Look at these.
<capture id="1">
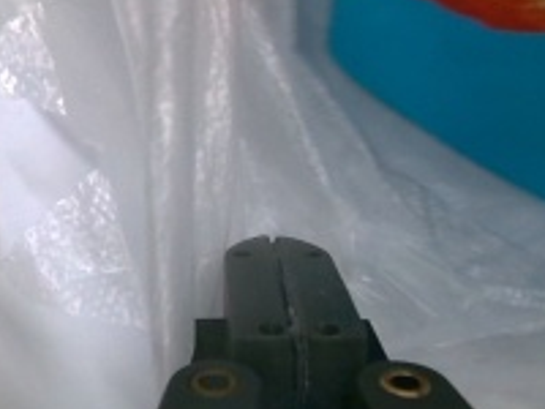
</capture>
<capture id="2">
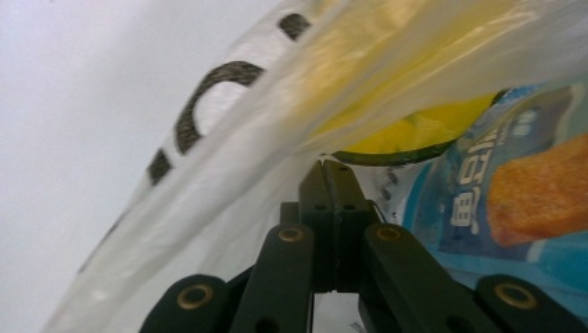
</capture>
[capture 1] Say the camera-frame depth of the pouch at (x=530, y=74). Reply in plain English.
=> It's about 106 millimetres away.
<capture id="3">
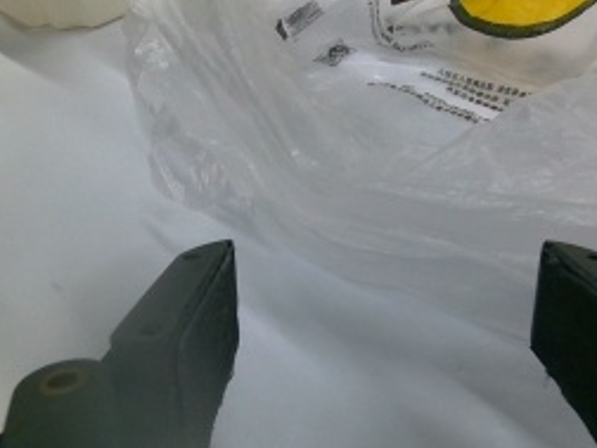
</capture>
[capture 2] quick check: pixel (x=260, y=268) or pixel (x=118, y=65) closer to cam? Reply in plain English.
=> Pixel (x=260, y=268) is nearer the lens.
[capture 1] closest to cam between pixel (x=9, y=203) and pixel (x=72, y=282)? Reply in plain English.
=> Closer: pixel (x=72, y=282)
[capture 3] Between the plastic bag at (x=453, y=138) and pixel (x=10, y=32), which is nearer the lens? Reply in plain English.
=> The plastic bag at (x=453, y=138), it seems.
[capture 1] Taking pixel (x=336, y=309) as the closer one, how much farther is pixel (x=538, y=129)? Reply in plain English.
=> About 31 millimetres further away.
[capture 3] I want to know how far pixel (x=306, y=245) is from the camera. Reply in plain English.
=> 188 millimetres or so.
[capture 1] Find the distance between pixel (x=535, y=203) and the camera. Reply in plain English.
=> 106 millimetres or so.
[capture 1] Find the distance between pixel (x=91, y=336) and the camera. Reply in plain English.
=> Close to 99 millimetres.
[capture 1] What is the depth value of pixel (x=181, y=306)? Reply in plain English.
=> The depth is 93 millimetres.
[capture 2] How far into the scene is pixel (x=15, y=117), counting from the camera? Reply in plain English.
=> Its depth is about 143 millimetres.
